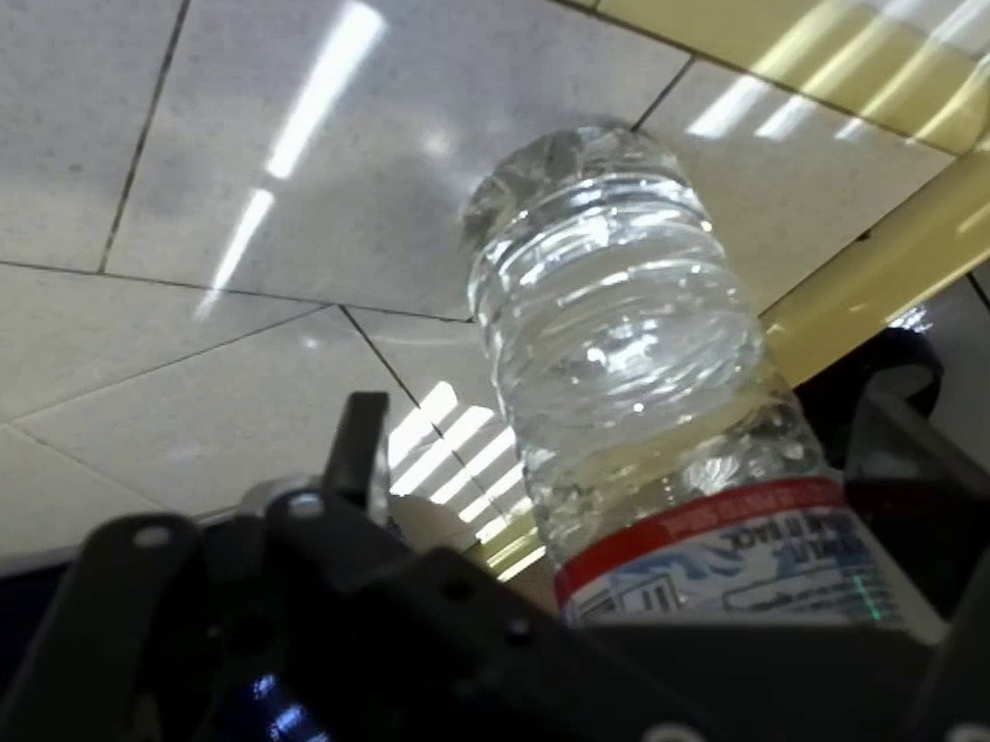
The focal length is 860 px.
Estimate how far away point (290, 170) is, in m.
0.199
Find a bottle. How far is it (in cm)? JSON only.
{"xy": [695, 517], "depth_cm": 15.3}
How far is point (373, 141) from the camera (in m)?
0.197
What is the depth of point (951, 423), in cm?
137.9
